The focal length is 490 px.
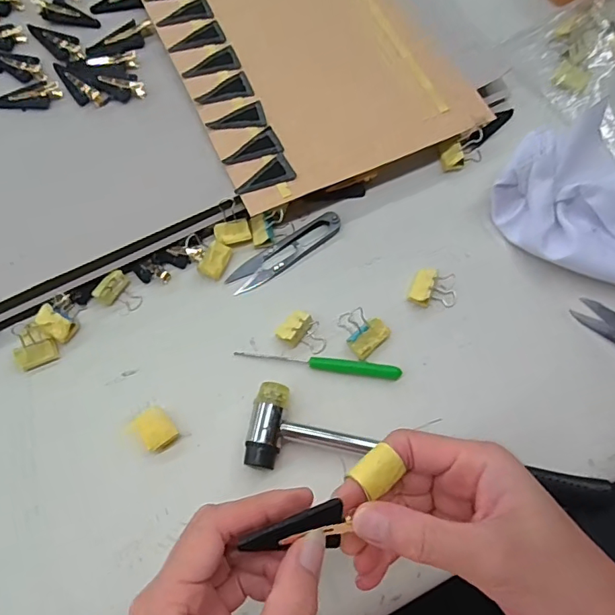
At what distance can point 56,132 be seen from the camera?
415mm

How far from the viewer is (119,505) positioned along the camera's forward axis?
0.328 m

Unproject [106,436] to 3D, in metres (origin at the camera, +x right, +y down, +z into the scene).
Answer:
(-0.147, 0.094, 0.342)

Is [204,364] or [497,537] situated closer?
[497,537]

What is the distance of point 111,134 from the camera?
0.420m

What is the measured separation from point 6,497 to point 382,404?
0.278m

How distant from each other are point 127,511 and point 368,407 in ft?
0.616

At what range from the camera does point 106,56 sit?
0.432 m

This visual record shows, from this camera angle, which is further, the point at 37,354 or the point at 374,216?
the point at 374,216

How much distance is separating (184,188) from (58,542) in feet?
0.926

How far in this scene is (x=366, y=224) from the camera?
413 millimetres

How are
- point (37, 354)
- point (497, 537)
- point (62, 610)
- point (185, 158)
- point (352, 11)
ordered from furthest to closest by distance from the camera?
point (352, 11) > point (185, 158) > point (37, 354) > point (62, 610) > point (497, 537)

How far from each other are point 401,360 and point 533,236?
142mm

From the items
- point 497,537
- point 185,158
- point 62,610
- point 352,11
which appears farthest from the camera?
point 352,11

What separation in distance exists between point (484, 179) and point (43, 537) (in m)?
0.438

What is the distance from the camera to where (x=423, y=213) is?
0.423 m

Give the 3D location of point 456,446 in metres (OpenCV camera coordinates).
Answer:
(0.071, 0.067, 0.237)

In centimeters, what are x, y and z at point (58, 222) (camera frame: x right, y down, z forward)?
(-20.5, -6.9, 39.9)

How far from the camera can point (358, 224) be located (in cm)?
41.2

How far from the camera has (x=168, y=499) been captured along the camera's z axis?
0.327 m

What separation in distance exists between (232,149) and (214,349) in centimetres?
16.0

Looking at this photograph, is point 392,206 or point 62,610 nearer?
point 62,610

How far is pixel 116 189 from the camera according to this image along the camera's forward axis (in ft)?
1.341
